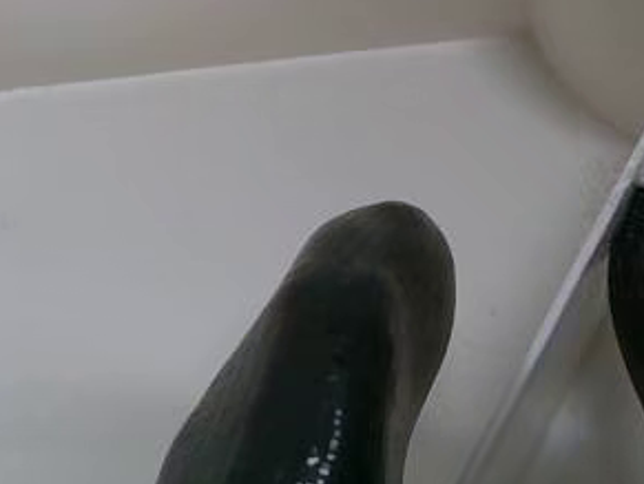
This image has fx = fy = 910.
<question>What's the z-distance of the thin upright rib at 616,303 from the camera in centimeters? Number only.</question>
<answer>9</answer>
<question>How far back from the lens is the spot at 572,69 in centimeters? Number only.</question>
<answer>13</answer>
<question>What's the distance from my viewpoint to the spot at 518,195 in centimeters? Number only.</question>
<answer>13</answer>
<question>the depth at the spot at 87,82 in centimeters? Number only.</question>
<answer>17</answer>
<question>How far would I have to move to get from the thin upright rib at 616,303 to the spot at 266,348 in a straight line in centimeters? Number only.</question>
<answer>4</answer>
<question>Compared with the spot at 266,348, is the spot at 191,45 farther from the camera? Answer yes or no.</question>
<answer>Yes.</answer>
<question>How far is the spot at 434,332 from me, looking through this camera in centimeters? Number only.</question>
<answer>9</answer>
<question>Checking: how far is the spot at 260,345 from my camera right now in centimeters? Number only.</question>
<answer>7</answer>
